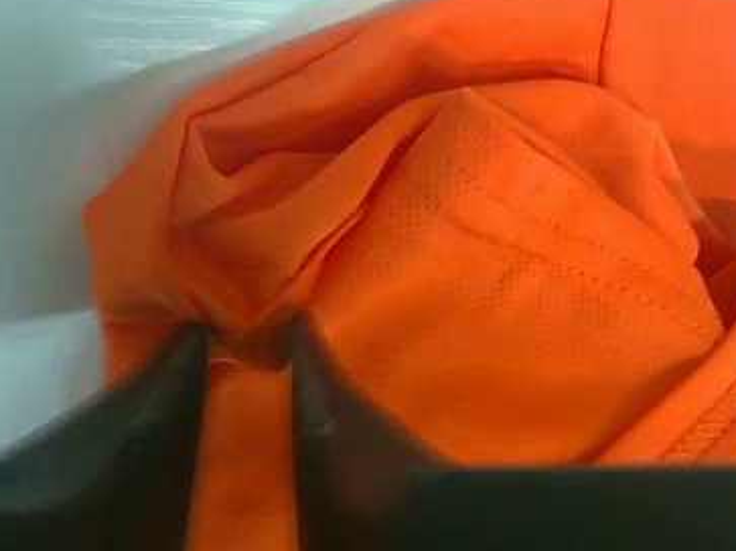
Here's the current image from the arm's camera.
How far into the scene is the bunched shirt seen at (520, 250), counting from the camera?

It's about 157 mm away.

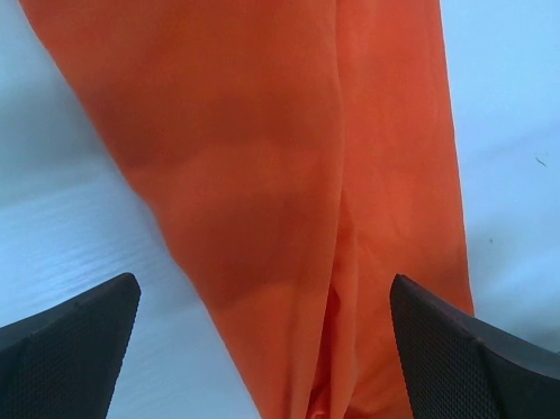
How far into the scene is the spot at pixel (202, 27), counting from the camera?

It's about 188 mm away.

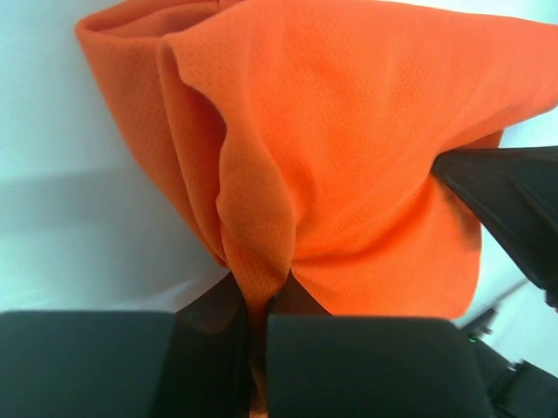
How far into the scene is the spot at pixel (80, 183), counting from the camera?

It's about 98 mm away.

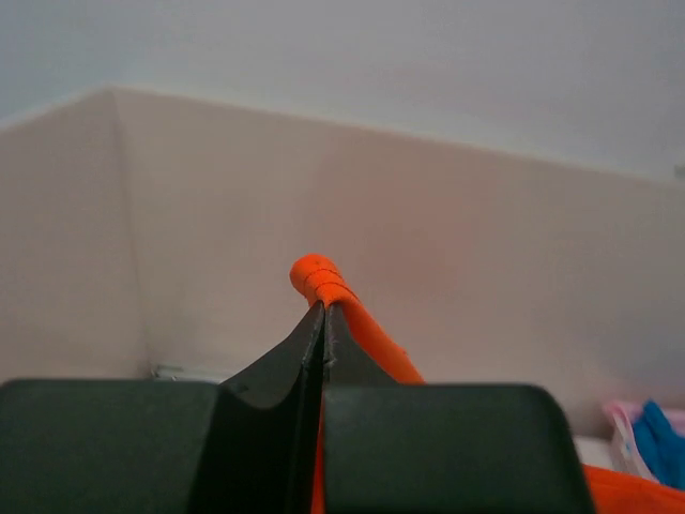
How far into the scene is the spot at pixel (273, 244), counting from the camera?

It's about 674 mm away.

